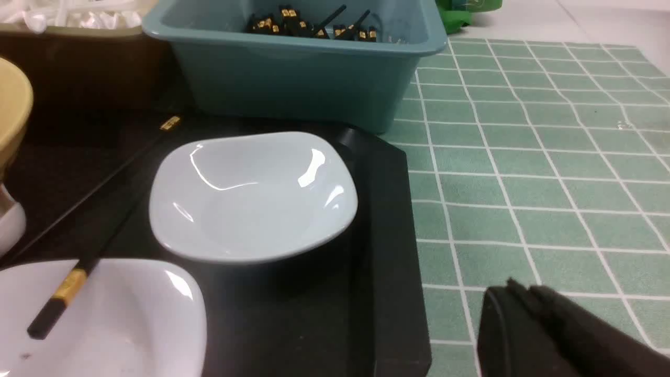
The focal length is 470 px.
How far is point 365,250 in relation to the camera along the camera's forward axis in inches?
11.10

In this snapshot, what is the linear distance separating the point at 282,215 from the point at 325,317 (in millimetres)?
83

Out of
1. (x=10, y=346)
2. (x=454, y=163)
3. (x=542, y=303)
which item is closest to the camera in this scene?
(x=542, y=303)

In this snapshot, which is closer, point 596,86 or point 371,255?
point 371,255

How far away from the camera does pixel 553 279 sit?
28.6 cm

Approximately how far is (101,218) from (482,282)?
0.803ft

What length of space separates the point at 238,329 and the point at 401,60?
21.0 cm

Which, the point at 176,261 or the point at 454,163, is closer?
the point at 176,261

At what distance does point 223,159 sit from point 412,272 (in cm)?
15.9

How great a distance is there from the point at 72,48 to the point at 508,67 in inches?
16.48

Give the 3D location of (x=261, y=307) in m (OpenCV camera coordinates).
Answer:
(-0.045, 0.060, 0.260)

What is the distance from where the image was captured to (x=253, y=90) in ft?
1.22

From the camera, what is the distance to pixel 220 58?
34.5cm

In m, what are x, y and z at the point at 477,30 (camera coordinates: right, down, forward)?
(0.170, -0.214, 0.612)

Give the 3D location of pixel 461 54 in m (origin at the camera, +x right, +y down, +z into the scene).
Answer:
(0.134, -0.164, 0.548)

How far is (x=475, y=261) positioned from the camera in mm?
296

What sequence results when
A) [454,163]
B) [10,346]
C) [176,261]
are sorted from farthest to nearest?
[454,163]
[176,261]
[10,346]

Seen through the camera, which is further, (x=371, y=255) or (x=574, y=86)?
(x=574, y=86)

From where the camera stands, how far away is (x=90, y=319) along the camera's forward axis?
23.4 cm

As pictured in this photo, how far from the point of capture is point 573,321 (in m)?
0.09

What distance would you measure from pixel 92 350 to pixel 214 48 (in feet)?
0.69

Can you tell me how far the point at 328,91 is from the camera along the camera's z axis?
1.203ft

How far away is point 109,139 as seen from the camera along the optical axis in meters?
0.38
